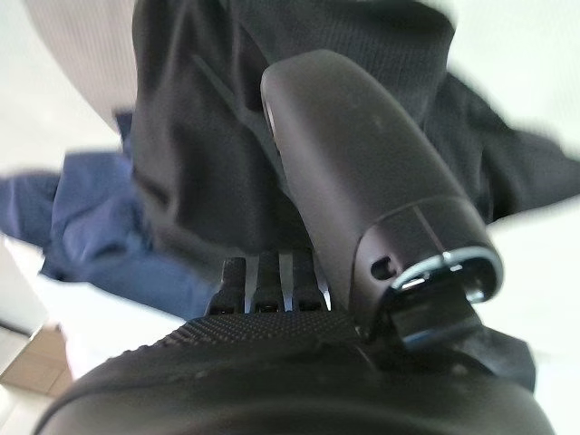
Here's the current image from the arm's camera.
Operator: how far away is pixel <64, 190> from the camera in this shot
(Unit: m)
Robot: 0.247 m
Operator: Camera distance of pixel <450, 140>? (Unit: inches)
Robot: 6.9 in
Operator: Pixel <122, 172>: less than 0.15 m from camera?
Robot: no
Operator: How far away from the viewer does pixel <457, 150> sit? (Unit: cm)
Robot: 17.8 cm
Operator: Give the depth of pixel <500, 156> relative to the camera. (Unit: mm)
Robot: 186 mm
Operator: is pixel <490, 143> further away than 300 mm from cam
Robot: no
